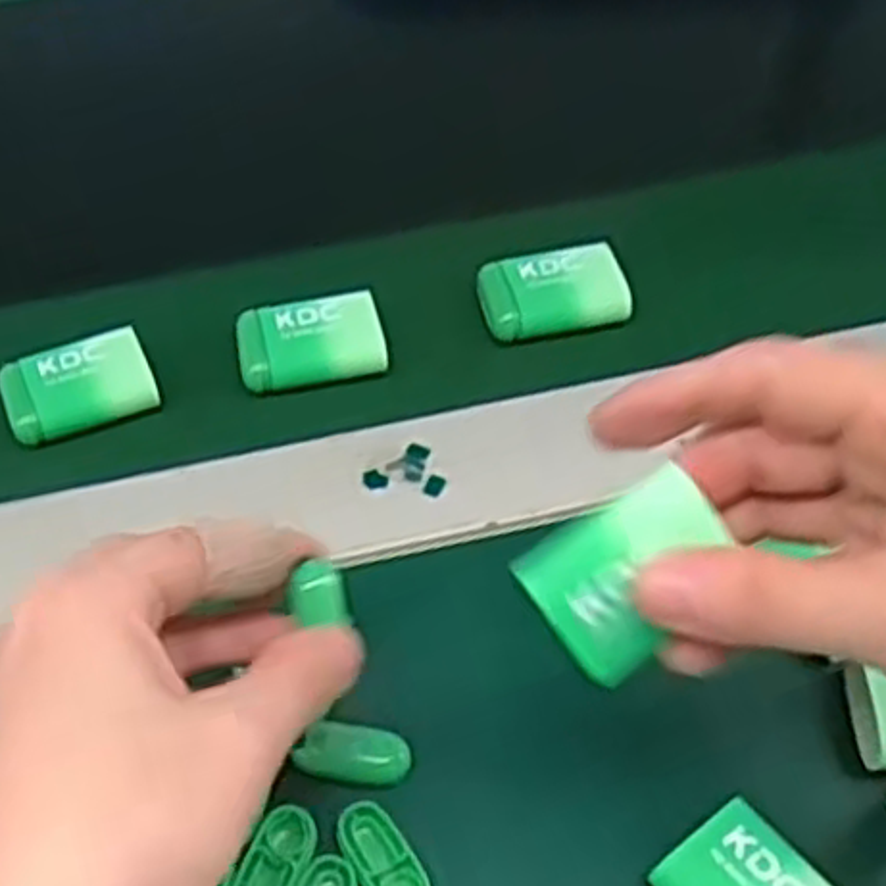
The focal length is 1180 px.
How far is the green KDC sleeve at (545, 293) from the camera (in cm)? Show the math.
Edge pixels: (480, 308), (628, 280)
True span ~ 5.5 cm
Span in pixels = sqrt((628 - 480)**2 + (308 - 280)**2) = 151 px
Distance from the camera = focal length * true span / span in pixels = 1180 * 5.5 / 151 = 43.0 cm
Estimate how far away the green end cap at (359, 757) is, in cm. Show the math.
Edge pixels: (295, 746), (411, 766)
True span ~ 3.3 cm
Span in pixels = sqrt((411 - 295)**2 + (766 - 746)**2) = 118 px
Distance from the camera = focal length * true span / span in pixels = 1180 * 3.3 / 118 = 33.0 cm
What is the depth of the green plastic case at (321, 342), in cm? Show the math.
Edge pixels: (238, 357), (384, 332)
True span ~ 5.3 cm
Span in pixels = sqrt((384 - 238)**2 + (357 - 332)**2) = 148 px
Distance from the camera = focal length * true span / span in pixels = 1180 * 5.3 / 148 = 42.3 cm
